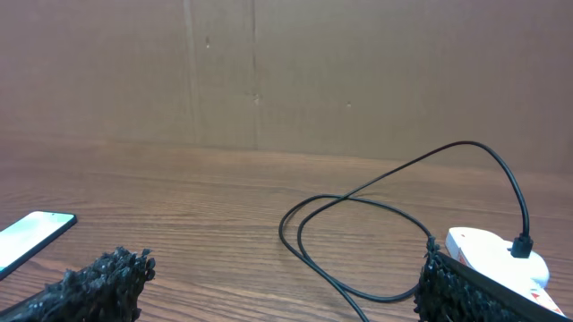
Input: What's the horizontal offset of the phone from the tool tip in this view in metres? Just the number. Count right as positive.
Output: -0.333
